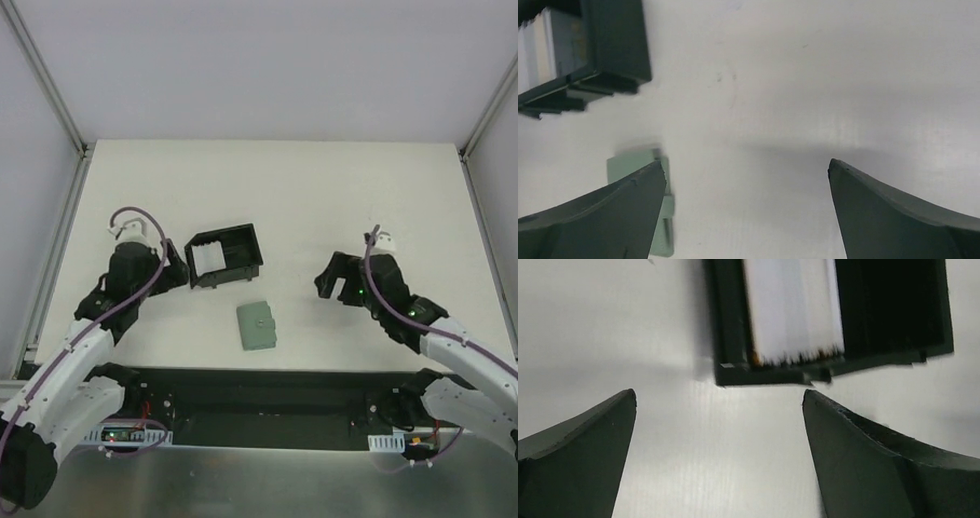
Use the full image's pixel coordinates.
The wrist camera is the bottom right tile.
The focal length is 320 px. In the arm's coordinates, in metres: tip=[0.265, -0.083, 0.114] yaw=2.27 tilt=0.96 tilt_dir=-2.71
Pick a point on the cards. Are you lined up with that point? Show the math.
Cards: at (792, 298)
Where the gripper would land if it went straight down: (669, 386)
Error right in the picture ~ 0.068 m
Error up in the picture ~ 0.061 m
Picture right, in the arm's axes = (cos(yaw), sin(yaw)) = (cos(2.27), sin(2.27)) = (-0.644, 0.765)
Picture up, in the arm's axes = (-sin(yaw), cos(yaw)) = (-0.765, -0.644)
Move = error right * picture right + error up * picture up = 0.068 * (-0.644, 0.765) + 0.061 * (-0.765, -0.644) = (-0.090, 0.013) m
New position = tip + move = (0.265, -0.083) + (-0.090, 0.013) = (0.175, -0.070) m
Length of the move = sqrt((-0.090)**2 + 0.013**2) = 0.091 m
Lined up (within 0.02 m)? 0.091 >= 0.02, so no
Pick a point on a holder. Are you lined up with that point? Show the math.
Holder: at (891, 282)
Where the gripper would land if it went straight down: (669, 386)
Error right in the picture ~ 0.169 m
Error up in the picture ~ 0.084 m
Picture right, in the arm's axes = (cos(yaw), sin(yaw)) = (cos(2.27), sin(2.27)) = (-0.644, 0.765)
Picture up, in the arm's axes = (-sin(yaw), cos(yaw)) = (-0.765, -0.644)
Move = error right * picture right + error up * picture up = 0.169 * (-0.644, 0.765) + 0.084 * (-0.765, -0.644) = (-0.173, 0.075) m
New position = tip + move = (0.265, -0.083) + (-0.173, 0.075) = (0.092, -0.008) m
Length of the move = sqrt((-0.173)**2 + 0.075**2) = 0.189 m
Lined up (within 0.02 m)? 0.189 >= 0.02, so no
